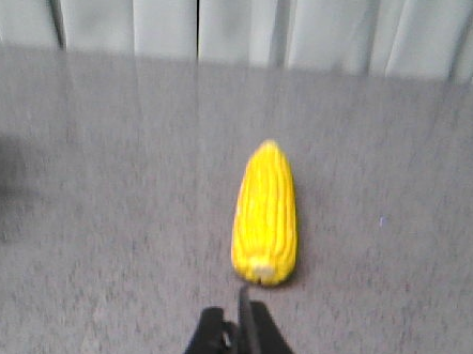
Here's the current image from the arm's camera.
1. Say the depth of the corn seen at (266,213). Report lengths in m. Reply in plain English.
Depth: 0.419 m.
2. Relative to my fingertips, how far to the side is the corn seen at (266,213)? Report lengths in m. Reply in plain English.
Close to 0.028 m right.
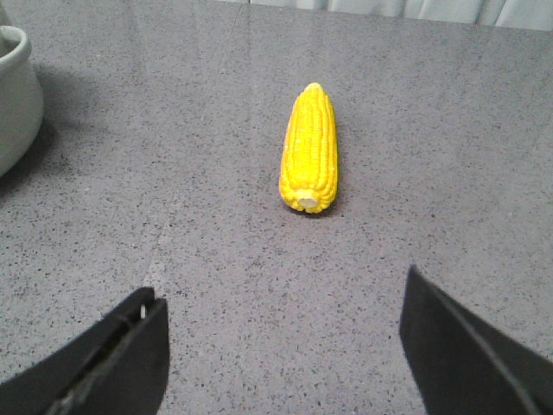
3. Say the depth of the corn. Report lengths in m. Reply in plain English.
Depth: 0.376 m.
4. Relative to my fingertips, how far to the side is the corn? Report lengths in m. Reply in plain English.
Close to 0.027 m right.
